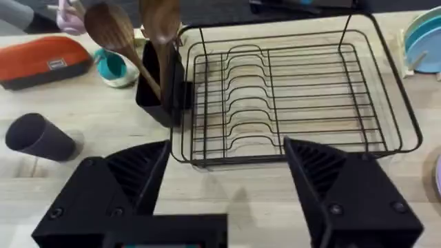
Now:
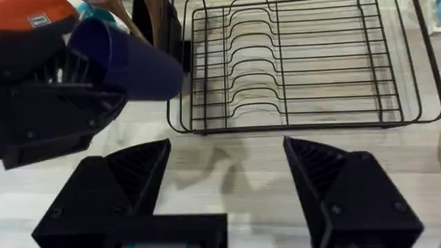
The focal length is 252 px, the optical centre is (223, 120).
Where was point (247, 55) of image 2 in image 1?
[243, 94]
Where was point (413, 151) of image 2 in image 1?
[399, 180]
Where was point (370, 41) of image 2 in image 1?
[352, 83]
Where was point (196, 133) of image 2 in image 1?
[196, 165]
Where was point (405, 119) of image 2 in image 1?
[389, 149]
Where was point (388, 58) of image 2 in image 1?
[369, 97]
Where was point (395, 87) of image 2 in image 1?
[377, 122]
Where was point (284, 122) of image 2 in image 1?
[278, 154]
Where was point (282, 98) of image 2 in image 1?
[275, 132]
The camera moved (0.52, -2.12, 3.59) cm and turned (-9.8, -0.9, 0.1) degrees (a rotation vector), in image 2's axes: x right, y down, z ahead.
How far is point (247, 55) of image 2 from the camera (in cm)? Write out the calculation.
In image 1: (243, 94)
Lens distortion: small
With the camera's turn undone = (243, 94) rotated by (9.8, 0.9, -0.1) degrees = (248, 49)
Shift in y = 49 - 55 = -6 px, too small to triangulate
Depth by eye ~ 50.4 cm
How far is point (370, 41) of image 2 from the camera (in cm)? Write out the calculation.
In image 1: (352, 83)
Lens distortion: small
With the camera's turn undone = (352, 83) rotated by (9.8, 0.9, -0.1) degrees = (362, 37)
Shift in x = 362 - 370 = -8 px, too small to triangulate
Depth by eye ~ 48.1 cm
